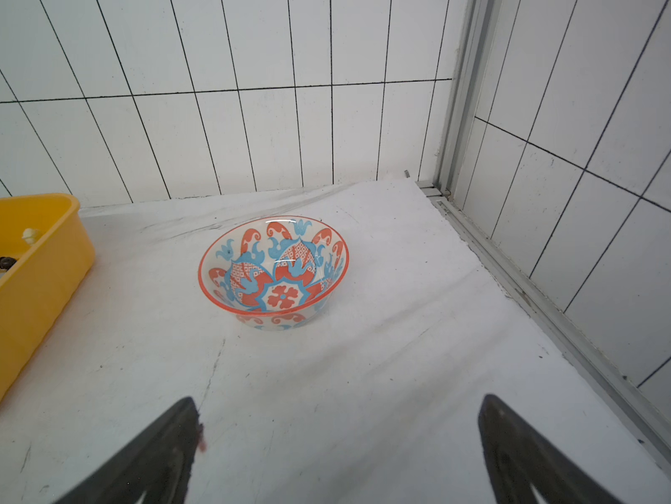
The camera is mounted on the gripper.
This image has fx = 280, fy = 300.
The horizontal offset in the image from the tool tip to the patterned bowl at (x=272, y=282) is 6.4 cm to the left.
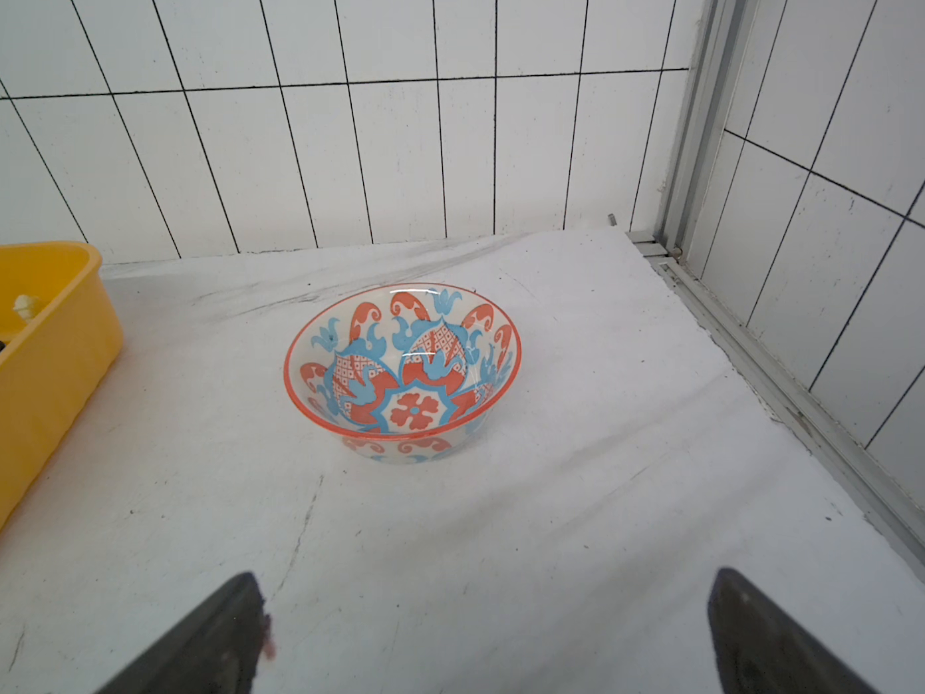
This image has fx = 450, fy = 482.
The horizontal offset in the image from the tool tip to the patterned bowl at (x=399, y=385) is 5.3 cm to the left.
